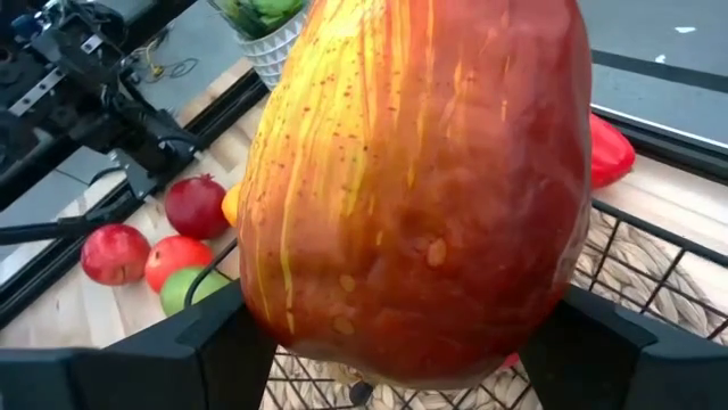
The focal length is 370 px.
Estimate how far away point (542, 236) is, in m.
0.064
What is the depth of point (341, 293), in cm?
6.5
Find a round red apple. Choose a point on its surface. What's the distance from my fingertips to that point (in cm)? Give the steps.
Where the fingertips would meet: at (396, 271), depth ≈ 10.9 cm
Round red apple: at (115, 251), depth ≈ 47.4 cm
Ahead = object depth − fingertip depth = 47.4 − 10.9 = 36.5 cm
Right of the fingertips ≈ -32.6 cm
Down from the fingertips ≈ 3.7 cm
Total distance = √(ahead² + right² + down²) = √(36.5² + (-32.6)² + 3.7²) = 49.1 cm
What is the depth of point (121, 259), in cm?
47.5
